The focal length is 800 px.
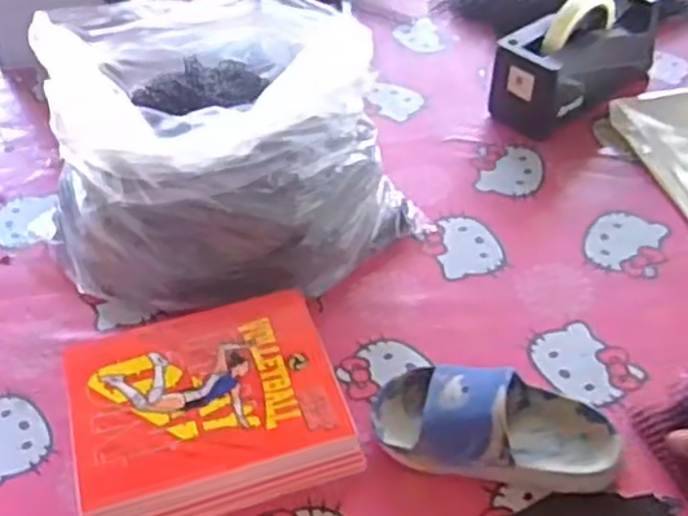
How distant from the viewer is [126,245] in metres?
0.66

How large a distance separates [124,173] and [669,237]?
1.654 ft

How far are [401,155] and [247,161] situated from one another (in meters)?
0.27

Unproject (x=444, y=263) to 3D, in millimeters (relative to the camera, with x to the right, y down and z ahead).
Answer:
(92, 5, 754)

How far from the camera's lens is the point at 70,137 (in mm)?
609

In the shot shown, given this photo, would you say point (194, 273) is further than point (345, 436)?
Yes

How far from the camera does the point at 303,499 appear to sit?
59.1cm

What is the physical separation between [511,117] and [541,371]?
12.20 inches

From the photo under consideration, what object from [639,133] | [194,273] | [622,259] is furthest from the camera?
[639,133]

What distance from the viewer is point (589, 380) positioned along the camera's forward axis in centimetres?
66.1

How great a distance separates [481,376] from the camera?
600mm

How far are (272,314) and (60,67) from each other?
0.27 m

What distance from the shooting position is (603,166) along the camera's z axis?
85.4 cm

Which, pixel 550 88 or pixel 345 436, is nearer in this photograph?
pixel 345 436

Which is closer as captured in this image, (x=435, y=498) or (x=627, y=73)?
(x=435, y=498)

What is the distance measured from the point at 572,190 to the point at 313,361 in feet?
1.18

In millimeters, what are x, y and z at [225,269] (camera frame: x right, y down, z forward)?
(-98, 10, 655)

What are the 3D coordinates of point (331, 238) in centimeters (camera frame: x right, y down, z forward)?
(-1.1, -1.7, 69.4)

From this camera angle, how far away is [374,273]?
0.74 m

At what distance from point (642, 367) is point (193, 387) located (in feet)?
1.18

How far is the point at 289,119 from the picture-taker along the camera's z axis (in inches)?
25.13

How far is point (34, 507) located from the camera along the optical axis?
0.59 m

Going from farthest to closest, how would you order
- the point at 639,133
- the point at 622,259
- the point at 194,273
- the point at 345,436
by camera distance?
the point at 639,133 > the point at 622,259 > the point at 194,273 > the point at 345,436
